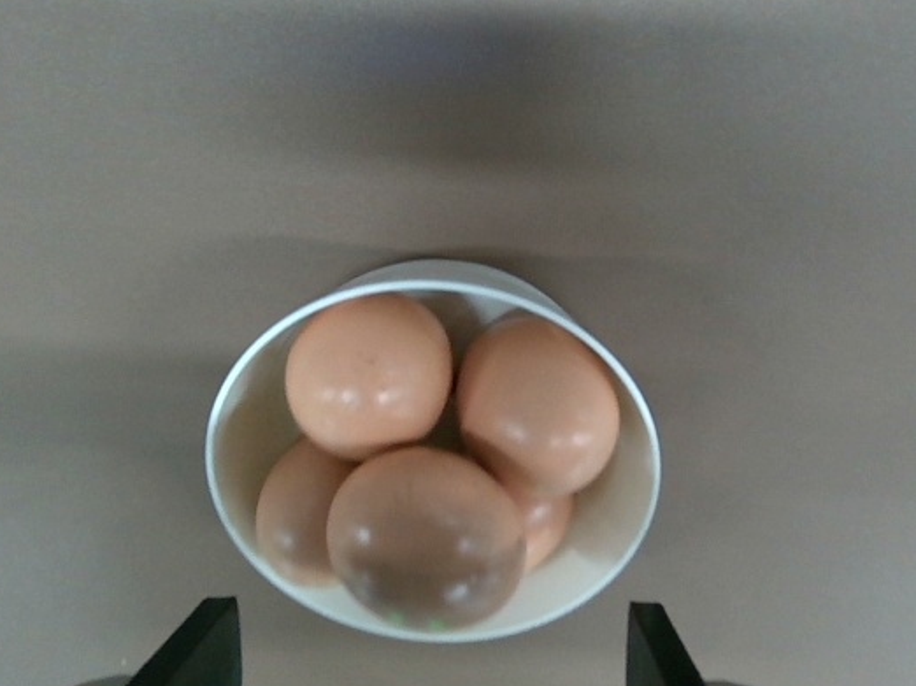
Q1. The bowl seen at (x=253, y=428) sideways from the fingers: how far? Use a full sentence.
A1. The lateral shift required before the jaws line up with the bowl is 5 centimeters left.

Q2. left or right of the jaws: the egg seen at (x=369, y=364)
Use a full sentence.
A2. To line up with the egg seen at (x=369, y=364), the gripper must shift left.

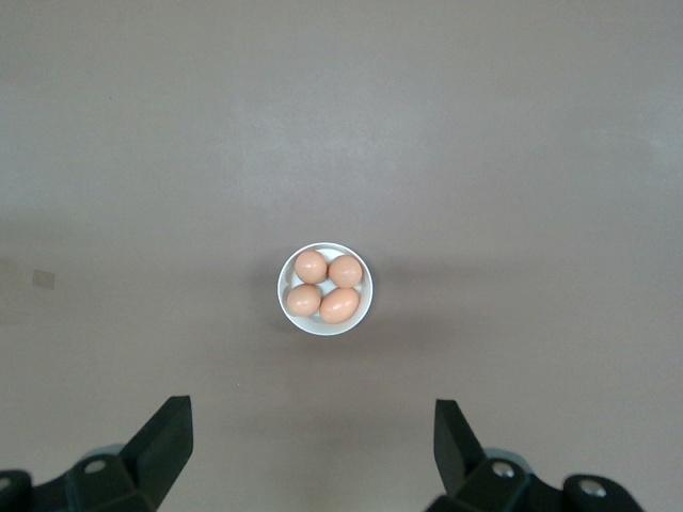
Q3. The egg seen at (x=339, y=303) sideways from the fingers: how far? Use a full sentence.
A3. The lateral shift required before the jaws line up with the egg seen at (x=339, y=303) is 1 centimeter right.

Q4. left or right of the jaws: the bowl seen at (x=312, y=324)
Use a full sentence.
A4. To line up with the bowl, the gripper must shift left.

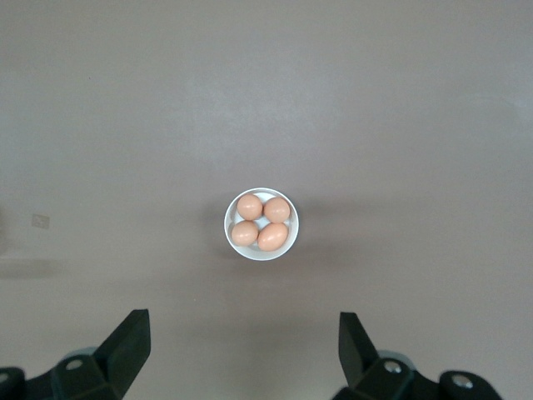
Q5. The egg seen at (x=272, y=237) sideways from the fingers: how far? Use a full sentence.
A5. The lateral shift required before the jaws line up with the egg seen at (x=272, y=237) is 2 centimeters right.

